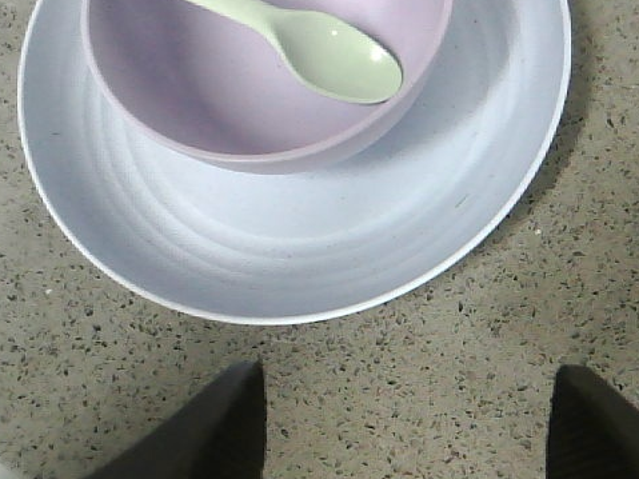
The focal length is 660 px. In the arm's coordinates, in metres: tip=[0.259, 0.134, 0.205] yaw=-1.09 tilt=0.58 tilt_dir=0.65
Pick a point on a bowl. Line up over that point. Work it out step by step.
Bowl: at (188, 74)
Where the gripper would land: (441, 394)
Offset right in the image ≈ -0.103 m
Offset up in the image ≈ 0.126 m
Image right, in the arm's axes = (cos(yaw), sin(yaw)) = (cos(-1.09), sin(-1.09)) = (0.462, -0.887)
Image up, in the arm's axes = (-sin(yaw), cos(yaw)) = (0.887, 0.462)
Move = offset right × image right + offset up × image up = -0.103 × (0.462, -0.887) + 0.126 × (0.887, 0.462) = (0.064, 0.150) m
Target = tip + move = (0.259, 0.134) + (0.064, 0.150) = (0.323, 0.284) m
Distance to move = √(0.064² + 0.150²) = 0.163 m
Lined up to begin with (within 0.02 m)? 0.163 ≥ 0.02, so no
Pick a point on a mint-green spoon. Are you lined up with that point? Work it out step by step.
Mint-green spoon: at (330, 55)
Where the gripper would land: (441, 394)
Offset right in the image ≈ -0.046 m
Offset up in the image ≈ 0.135 m
Image right, in the arm's axes = (cos(yaw), sin(yaw)) = (cos(-1.09), sin(-1.09)) = (0.462, -0.887)
Image up, in the arm's axes = (-sin(yaw), cos(yaw)) = (0.887, 0.462)
Move = offset right × image right + offset up × image up = -0.046 × (0.462, -0.887) + 0.135 × (0.887, 0.462) = (0.098, 0.103) m
Target = tip + move = (0.259, 0.134) + (0.098, 0.103) = (0.357, 0.237) m
Distance to move = √(0.098² + 0.103²) = 0.142 m
Lined up (within 0.02 m)? 0.142 ≥ 0.02, so no
